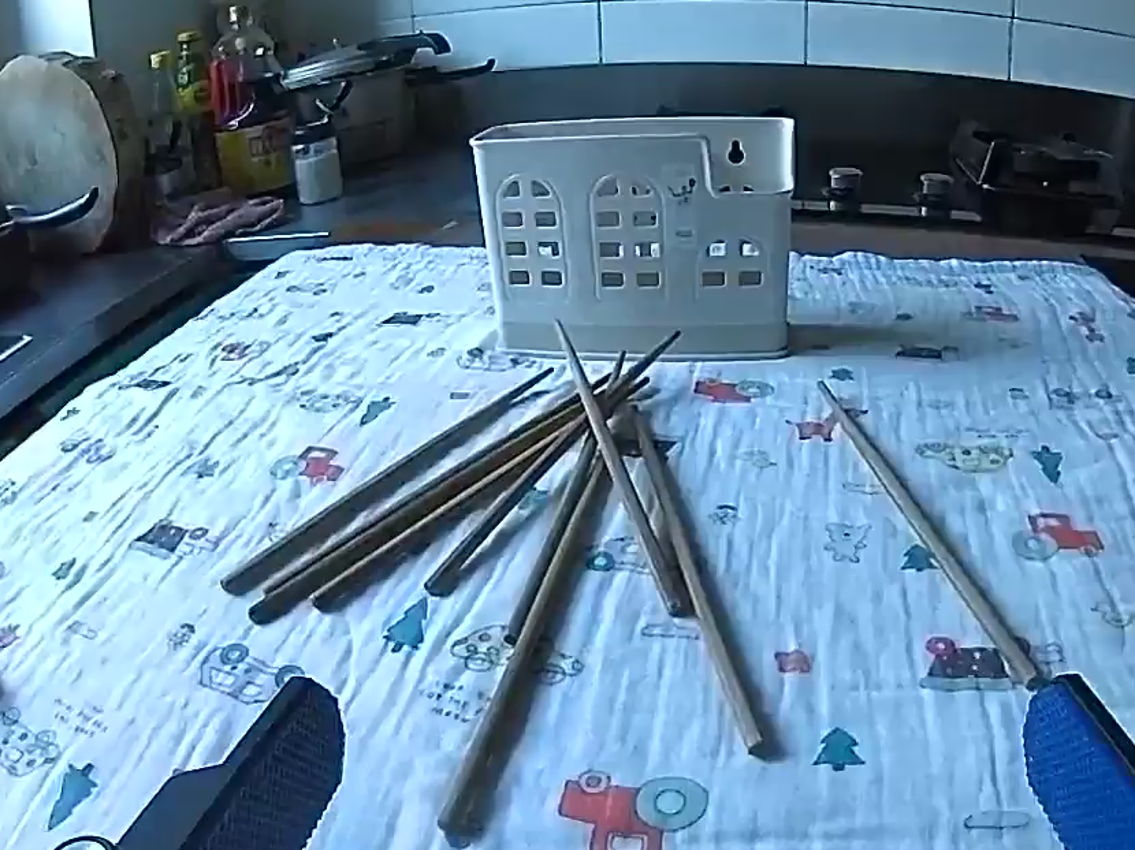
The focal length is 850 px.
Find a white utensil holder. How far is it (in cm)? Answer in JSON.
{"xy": [628, 231], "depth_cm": 49.5}
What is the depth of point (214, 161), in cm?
105.8
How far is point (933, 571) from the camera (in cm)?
34.5
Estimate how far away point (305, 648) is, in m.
0.312
